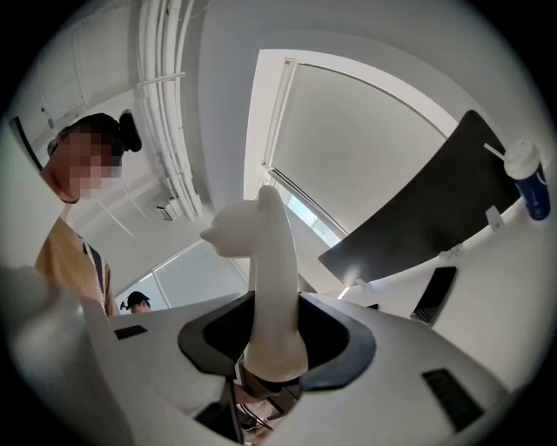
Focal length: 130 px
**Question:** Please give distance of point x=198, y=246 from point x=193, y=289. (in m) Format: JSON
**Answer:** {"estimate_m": 0.664}

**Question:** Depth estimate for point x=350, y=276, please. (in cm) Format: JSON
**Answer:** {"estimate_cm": 57.3}

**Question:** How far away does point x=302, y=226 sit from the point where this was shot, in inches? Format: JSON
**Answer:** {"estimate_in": 38.2}

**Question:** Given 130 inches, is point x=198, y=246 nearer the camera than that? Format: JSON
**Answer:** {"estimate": true}

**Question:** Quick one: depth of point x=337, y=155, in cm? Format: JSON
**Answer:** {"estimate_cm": 57.6}

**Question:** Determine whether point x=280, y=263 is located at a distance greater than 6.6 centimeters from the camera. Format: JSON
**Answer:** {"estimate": true}

